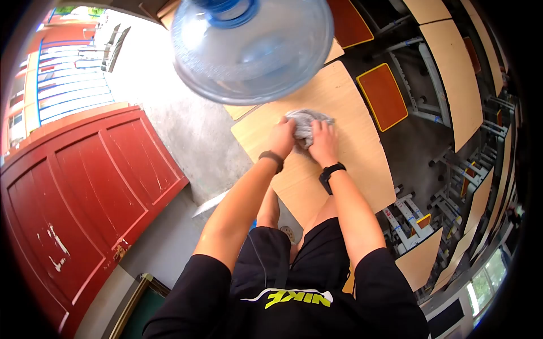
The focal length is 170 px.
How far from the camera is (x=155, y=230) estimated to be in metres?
1.10

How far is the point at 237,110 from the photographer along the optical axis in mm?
566

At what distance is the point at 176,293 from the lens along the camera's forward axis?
0.17m

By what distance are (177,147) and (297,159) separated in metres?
1.28

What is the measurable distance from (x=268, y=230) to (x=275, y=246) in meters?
0.12

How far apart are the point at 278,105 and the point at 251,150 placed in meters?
0.19

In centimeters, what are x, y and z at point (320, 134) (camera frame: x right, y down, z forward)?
(16.4, -9.9, 49.3)

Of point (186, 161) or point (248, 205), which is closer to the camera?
point (248, 205)

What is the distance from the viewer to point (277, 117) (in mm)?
559

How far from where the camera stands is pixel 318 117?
0.52m

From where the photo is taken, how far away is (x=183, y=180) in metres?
1.53

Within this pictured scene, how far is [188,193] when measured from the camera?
64.40 inches

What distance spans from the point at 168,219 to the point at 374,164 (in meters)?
1.52

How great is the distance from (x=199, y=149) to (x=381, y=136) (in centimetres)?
161.7

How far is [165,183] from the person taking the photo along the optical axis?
1.31 metres

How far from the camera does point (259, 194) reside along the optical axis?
380 mm

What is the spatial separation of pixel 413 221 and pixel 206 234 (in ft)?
4.96

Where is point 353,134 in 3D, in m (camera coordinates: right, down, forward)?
(0.307, -0.114, 0.542)

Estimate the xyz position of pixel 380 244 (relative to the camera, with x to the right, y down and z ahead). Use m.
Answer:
(0.221, 0.148, 0.255)
